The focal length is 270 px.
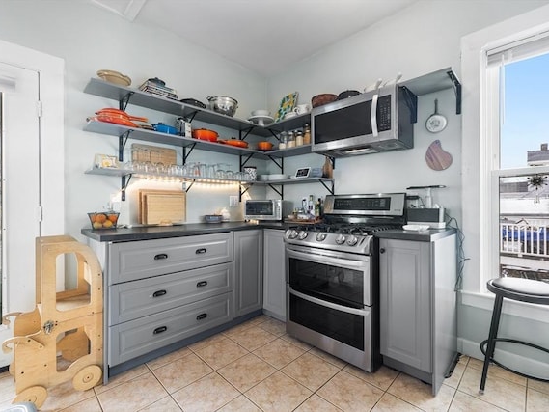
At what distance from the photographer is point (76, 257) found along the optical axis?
219 cm

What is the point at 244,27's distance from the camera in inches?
104

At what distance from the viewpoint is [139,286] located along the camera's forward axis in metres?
1.96

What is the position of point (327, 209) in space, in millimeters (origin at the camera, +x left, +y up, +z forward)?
(-539, -39, 2731)

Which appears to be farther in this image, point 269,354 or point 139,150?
point 139,150

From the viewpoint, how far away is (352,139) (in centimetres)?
225

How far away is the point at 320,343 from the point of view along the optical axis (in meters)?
2.07

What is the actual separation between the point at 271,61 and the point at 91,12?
173cm

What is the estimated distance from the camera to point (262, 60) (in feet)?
10.6

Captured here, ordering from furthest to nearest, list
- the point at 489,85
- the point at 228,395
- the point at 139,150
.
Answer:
the point at 139,150, the point at 489,85, the point at 228,395

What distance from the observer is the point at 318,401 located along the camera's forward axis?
5.20ft

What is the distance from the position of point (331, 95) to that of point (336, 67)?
51 cm

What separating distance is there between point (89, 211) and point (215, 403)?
1753mm

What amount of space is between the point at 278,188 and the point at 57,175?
2086 mm

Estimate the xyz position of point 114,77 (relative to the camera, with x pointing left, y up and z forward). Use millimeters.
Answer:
(1227, 987, 2173)

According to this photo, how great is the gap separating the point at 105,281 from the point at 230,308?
1.04 metres

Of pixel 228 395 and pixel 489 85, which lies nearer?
pixel 228 395

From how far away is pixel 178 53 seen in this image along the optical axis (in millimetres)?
2837

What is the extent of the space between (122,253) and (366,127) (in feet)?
6.59

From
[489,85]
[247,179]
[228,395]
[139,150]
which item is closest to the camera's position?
[228,395]

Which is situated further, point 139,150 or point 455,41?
point 139,150

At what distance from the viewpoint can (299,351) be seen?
6.99 ft

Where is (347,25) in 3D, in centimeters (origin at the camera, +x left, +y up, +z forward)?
(-70, 171, 256)
